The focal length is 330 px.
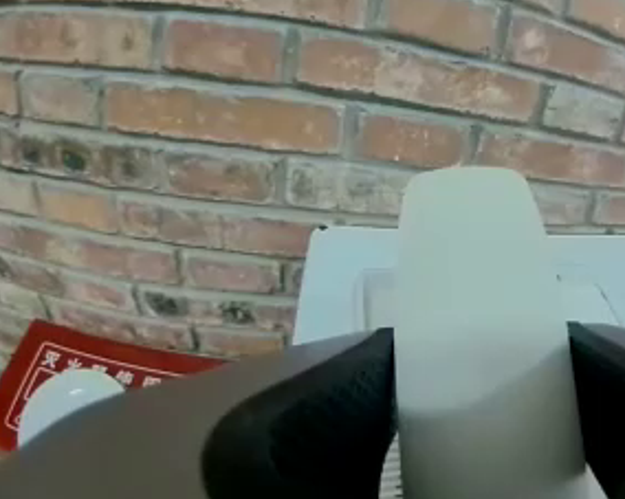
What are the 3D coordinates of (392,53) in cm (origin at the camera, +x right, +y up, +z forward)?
(5.6, 16.4, 24.7)

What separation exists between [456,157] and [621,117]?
209mm

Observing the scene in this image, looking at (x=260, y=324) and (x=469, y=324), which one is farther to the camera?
(x=260, y=324)

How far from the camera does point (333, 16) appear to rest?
0.238m

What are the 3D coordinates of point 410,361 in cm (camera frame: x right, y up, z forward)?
(2.4, -3.1, 8.8)

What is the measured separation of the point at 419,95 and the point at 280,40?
129mm

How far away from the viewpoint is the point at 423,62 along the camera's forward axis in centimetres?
24.6

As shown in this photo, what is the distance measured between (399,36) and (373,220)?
18.3cm

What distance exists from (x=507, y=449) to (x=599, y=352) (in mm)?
35

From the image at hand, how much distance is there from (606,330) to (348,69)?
0.883ft

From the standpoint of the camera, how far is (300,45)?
0.255 metres

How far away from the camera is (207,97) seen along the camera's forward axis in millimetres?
292

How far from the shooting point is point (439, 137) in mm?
284

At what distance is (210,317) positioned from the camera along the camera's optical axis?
442 millimetres

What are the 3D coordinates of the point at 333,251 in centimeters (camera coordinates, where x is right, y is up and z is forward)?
(1.9, -0.2, 31.9)

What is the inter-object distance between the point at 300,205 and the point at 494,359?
279 mm

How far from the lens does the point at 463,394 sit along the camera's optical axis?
80mm

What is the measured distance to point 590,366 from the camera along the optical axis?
6.1 cm

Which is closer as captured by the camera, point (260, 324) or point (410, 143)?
point (410, 143)

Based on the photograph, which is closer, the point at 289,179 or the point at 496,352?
the point at 496,352

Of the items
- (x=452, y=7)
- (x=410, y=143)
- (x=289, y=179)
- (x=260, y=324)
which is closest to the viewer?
(x=452, y=7)

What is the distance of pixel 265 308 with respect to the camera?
1.394 ft

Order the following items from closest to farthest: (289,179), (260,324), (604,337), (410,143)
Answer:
(604,337) < (410,143) < (289,179) < (260,324)
